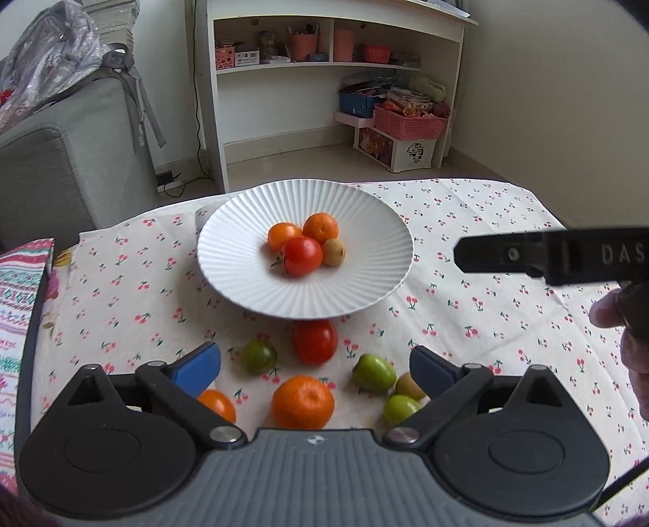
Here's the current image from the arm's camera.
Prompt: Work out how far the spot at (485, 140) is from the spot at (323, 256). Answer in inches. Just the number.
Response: 45.9

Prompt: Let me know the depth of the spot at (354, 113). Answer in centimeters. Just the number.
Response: 120.7

